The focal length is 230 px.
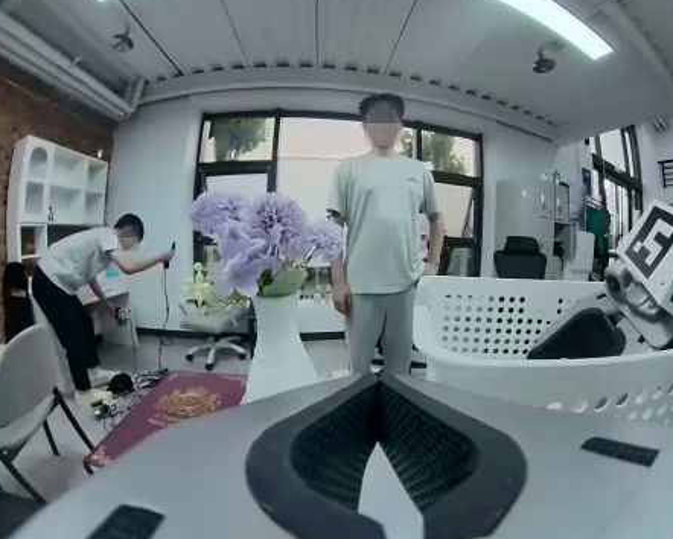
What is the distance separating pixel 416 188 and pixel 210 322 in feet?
5.927

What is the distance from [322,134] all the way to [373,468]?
287.3 centimetres

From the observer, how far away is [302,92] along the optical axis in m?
2.106

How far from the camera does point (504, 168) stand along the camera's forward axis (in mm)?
2309

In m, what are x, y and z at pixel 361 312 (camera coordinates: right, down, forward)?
(0.107, 0.191, 0.994)

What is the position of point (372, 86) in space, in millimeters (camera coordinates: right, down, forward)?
(311, -1915, 1988)

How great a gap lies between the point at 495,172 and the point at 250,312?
3176mm

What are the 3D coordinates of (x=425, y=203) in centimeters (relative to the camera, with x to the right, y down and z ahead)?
(42.2, -32.1, 102.2)

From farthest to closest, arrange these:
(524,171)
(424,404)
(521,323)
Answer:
(524,171) → (521,323) → (424,404)

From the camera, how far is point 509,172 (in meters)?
2.319

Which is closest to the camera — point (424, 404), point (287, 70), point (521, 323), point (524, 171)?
point (424, 404)

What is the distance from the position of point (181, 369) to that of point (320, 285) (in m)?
1.610

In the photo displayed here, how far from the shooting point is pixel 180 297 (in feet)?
7.619

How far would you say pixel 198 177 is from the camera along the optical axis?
2404 millimetres

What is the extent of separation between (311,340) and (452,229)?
220.3 cm

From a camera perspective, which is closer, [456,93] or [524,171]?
[456,93]

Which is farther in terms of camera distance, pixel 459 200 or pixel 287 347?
pixel 459 200

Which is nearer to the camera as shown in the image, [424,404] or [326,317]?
[424,404]

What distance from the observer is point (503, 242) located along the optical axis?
2.185 m

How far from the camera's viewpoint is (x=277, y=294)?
252mm

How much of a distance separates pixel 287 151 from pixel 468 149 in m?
2.292

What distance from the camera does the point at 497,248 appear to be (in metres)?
2.290

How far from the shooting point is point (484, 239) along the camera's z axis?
99.22 inches
